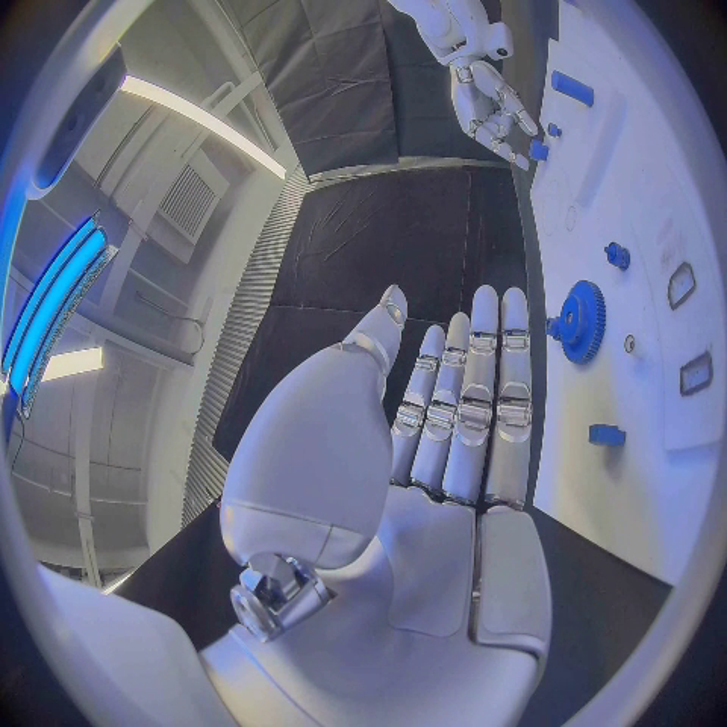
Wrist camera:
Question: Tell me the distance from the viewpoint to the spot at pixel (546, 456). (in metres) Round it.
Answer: 0.16 metres

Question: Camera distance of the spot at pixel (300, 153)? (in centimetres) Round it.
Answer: 85 centimetres

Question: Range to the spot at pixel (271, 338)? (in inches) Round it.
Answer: 37 inches

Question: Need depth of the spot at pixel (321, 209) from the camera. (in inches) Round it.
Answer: 39 inches

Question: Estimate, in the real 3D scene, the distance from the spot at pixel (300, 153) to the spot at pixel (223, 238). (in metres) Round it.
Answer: 0.93 metres

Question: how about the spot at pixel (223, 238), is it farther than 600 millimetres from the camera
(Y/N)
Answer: Y

